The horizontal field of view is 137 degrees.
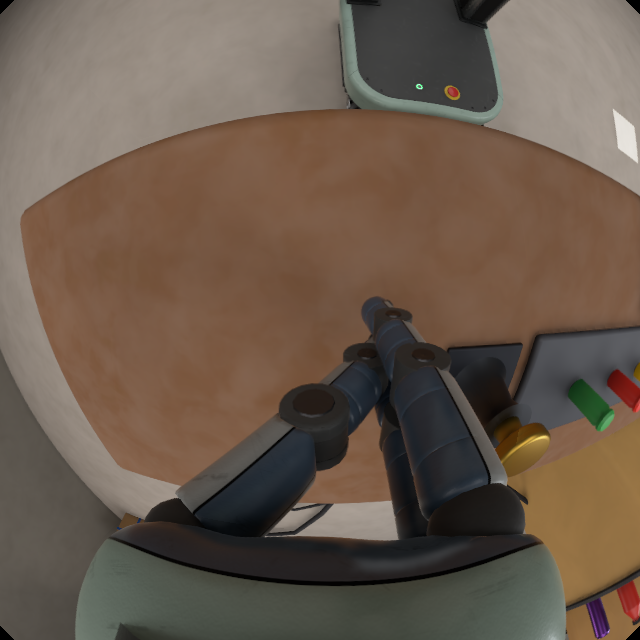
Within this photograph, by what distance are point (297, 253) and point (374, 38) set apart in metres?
0.79

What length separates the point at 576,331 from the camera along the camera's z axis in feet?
0.55

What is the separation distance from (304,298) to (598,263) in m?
0.27

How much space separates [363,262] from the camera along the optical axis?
0.526ft

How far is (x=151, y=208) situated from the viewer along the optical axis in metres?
0.15

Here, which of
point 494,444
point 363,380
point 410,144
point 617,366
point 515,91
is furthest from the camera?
point 515,91

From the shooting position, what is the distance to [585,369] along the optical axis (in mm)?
177

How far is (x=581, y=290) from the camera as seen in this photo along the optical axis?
156 millimetres

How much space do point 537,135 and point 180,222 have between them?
1.35 metres

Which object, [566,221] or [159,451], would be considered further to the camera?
[159,451]

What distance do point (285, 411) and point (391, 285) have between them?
120 millimetres

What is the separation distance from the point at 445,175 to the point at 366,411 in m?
0.14

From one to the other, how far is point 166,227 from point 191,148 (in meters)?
0.06

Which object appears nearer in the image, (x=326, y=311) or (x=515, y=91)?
(x=326, y=311)

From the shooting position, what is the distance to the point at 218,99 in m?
0.70

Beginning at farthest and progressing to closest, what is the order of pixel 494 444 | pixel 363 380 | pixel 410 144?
pixel 494 444, pixel 410 144, pixel 363 380

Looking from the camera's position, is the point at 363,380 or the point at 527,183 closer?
the point at 363,380

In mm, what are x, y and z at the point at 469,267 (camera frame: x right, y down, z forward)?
(100, -35, 157)

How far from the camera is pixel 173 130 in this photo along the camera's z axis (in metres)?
0.75

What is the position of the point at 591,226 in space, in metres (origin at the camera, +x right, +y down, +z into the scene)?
(0.232, -0.080, 0.132)

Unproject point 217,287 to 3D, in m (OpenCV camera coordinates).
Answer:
(-0.069, -0.022, 0.170)

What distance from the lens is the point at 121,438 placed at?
0.26 m

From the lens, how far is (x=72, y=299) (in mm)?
178
